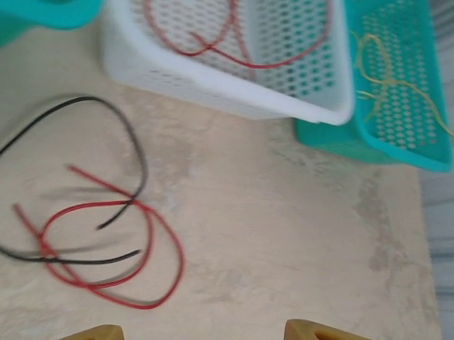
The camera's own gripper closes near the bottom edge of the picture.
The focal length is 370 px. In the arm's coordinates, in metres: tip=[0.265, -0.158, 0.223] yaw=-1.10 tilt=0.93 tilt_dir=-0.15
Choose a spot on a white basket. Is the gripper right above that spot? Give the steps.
White basket: pixel (310, 90)
Where the gripper would land: (17, 313)
Error right in the picture ≈ 0.246 m
Error up in the picture ≈ 0.230 m
Picture right, in the arm's axes = (cos(yaw), sin(yaw)) = (cos(-1.10), sin(-1.10)) = (0.454, -0.891)
Picture up, in the arm's axes = (-sin(yaw), cos(yaw)) = (0.891, 0.454)
Move = error right × picture right + error up × picture up = 0.246 × (0.454, -0.891) + 0.230 × (0.891, 0.454) = (0.317, -0.115) m
Goal = tip + move = (0.265, -0.158) + (0.317, -0.115) = (0.582, -0.273) m
Length of the move = √(0.317² + (-0.115)²) = 0.337 m
Lined up (within 0.02 m)? 0.337 ≥ 0.02, so no
